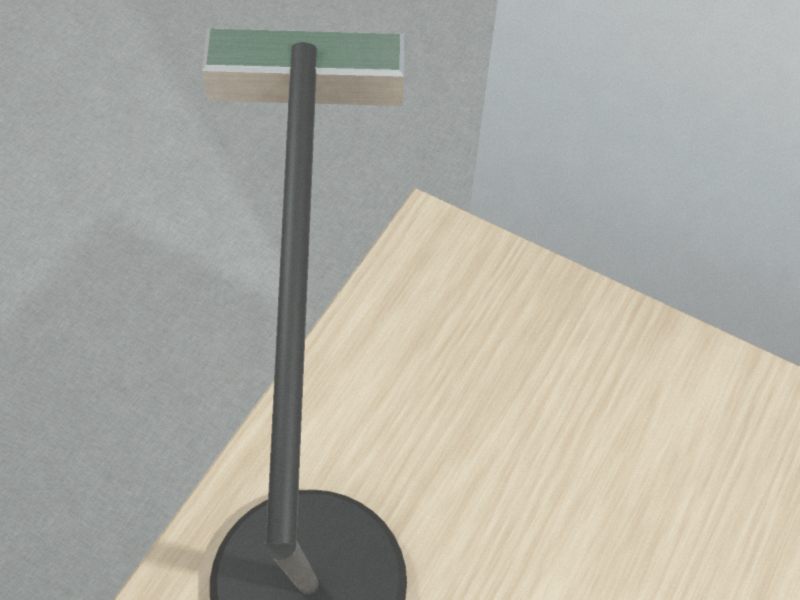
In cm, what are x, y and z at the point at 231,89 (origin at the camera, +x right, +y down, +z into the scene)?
(-7.7, -9.6, 51.7)

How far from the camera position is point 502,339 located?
76.0cm

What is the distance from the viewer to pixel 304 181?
0.48 m

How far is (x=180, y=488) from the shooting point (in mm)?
1698

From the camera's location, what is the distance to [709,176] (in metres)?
0.87

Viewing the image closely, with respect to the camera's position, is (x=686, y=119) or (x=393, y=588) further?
(x=686, y=119)

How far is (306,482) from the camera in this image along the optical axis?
0.70 meters

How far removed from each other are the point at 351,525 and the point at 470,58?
1665mm

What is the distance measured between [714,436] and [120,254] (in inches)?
54.71

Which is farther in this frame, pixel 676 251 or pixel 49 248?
pixel 49 248

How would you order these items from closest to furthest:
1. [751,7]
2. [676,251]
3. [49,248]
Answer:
[751,7] → [676,251] → [49,248]

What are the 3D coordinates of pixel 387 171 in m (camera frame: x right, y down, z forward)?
(-0.023, -0.232, 2.046)

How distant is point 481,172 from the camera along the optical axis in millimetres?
1006

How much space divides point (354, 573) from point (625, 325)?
25.6 cm

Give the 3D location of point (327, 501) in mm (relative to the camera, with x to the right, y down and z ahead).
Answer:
(-43, 119, 673)

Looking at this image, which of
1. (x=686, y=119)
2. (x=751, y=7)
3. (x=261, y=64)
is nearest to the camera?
(x=261, y=64)

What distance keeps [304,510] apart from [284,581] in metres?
0.04

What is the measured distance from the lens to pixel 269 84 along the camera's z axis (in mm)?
513

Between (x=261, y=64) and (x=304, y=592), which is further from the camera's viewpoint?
(x=304, y=592)

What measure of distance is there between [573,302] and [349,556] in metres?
0.24

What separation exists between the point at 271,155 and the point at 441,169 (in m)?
0.31

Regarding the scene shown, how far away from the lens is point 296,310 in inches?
18.35

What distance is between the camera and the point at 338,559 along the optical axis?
65.4 cm
